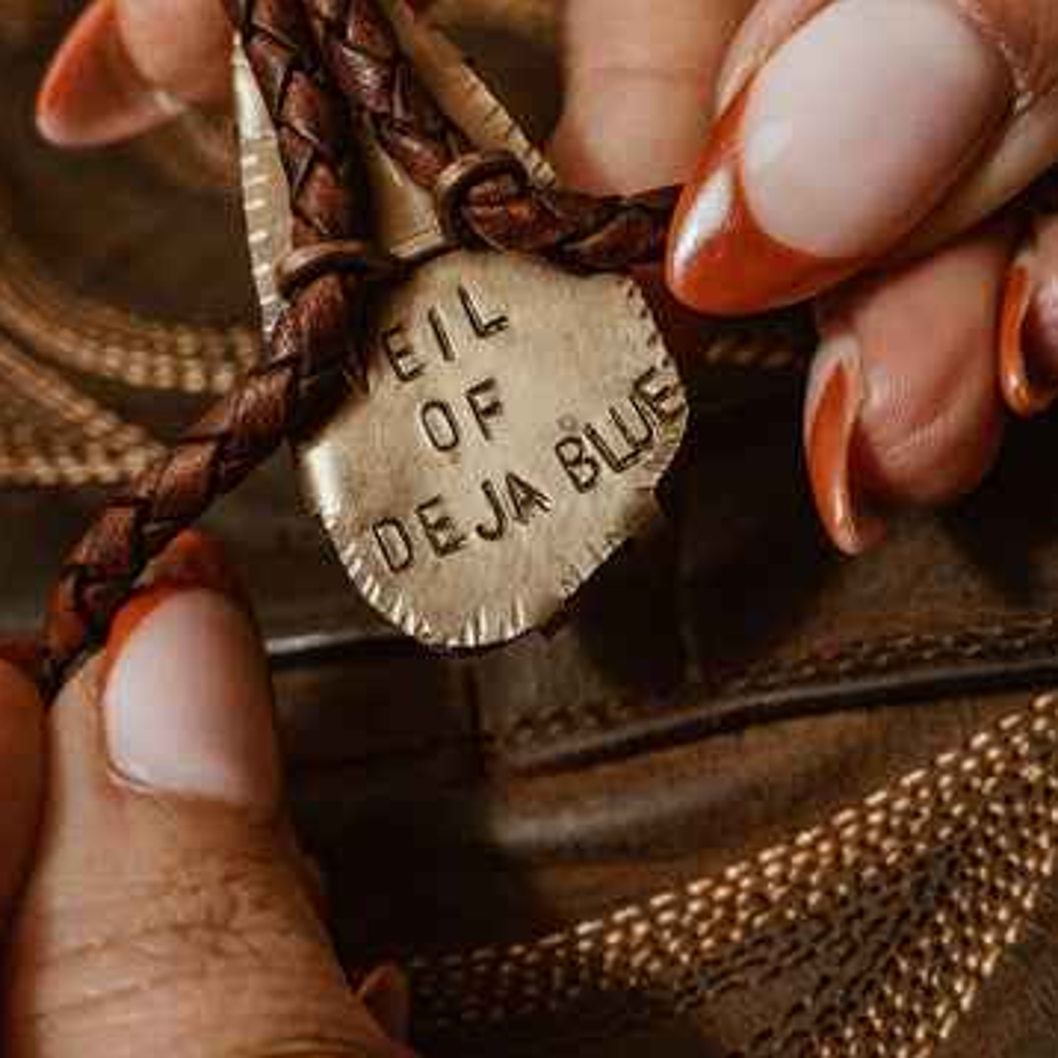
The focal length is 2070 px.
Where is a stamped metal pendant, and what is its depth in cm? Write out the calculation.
Location: (474, 403)
Edges: (391, 1), (539, 622)
Span in the image = √((539 − 391)² + (622 − 1)²) = 638 px
Actual span ≈ 4.4 cm
Distance = focal length × actual span ÷ span in the image = 2070 × 4.4 ÷ 638 = 14.3 cm
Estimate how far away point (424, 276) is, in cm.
14.6
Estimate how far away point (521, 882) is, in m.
0.155
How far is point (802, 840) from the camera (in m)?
0.152
